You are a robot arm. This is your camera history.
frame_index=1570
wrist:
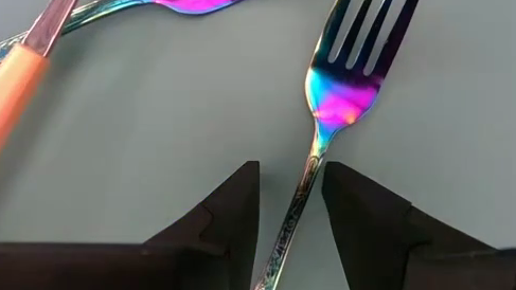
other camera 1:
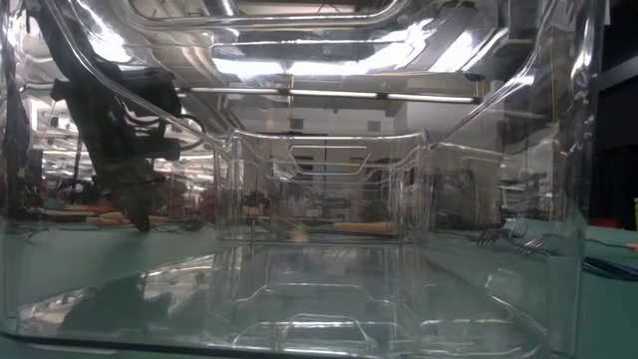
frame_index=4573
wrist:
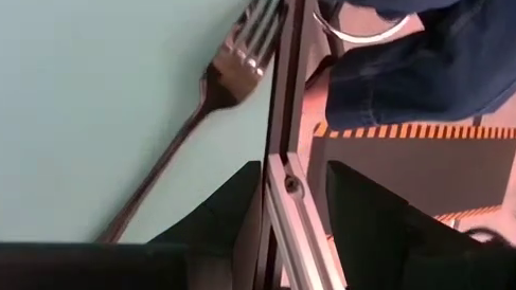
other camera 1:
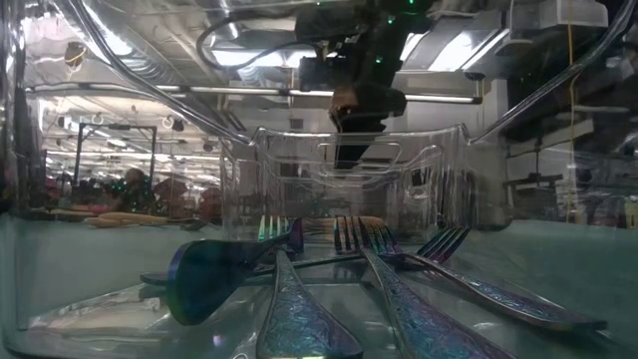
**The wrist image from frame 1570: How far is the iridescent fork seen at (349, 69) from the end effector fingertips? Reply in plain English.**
Straight-line range from the fingertips to the iridescent fork seen at (349, 69): 3.8 centimeters.

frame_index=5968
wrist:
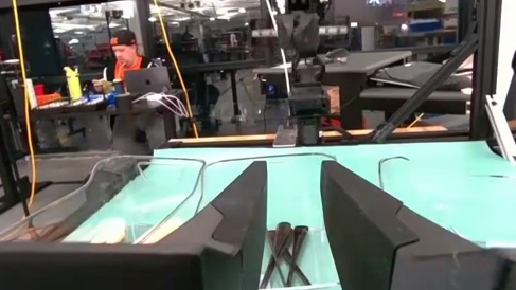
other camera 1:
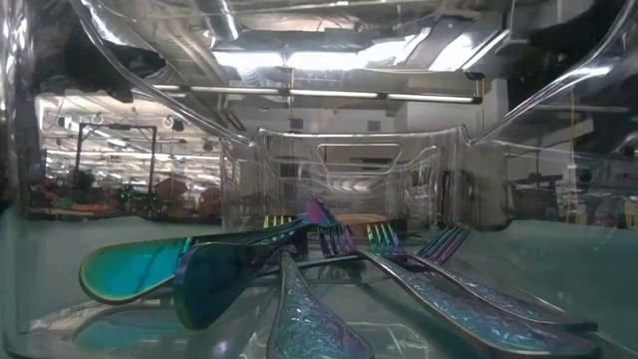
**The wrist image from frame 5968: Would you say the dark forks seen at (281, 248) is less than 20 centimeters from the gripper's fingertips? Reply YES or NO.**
NO

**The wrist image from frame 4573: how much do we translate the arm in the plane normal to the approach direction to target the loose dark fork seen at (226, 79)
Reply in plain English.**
The sideways and vertical offset from the gripper's axis to the loose dark fork seen at (226, 79) is 2.7 centimeters to the left and 1.4 centimeters up.

